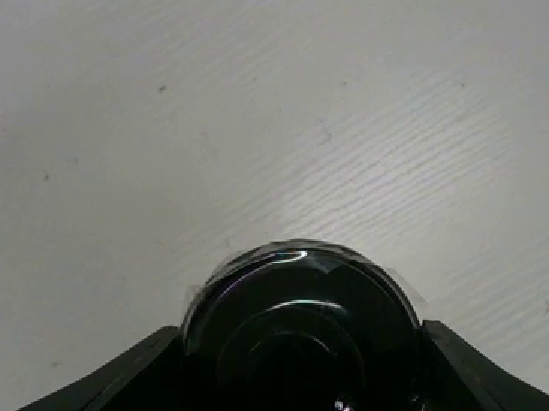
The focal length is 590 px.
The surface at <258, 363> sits 124 mm from the camera.
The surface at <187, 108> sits 259 mm from the camera.
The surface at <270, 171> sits 251 mm from the camera.
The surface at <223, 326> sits 130 mm from the camera.
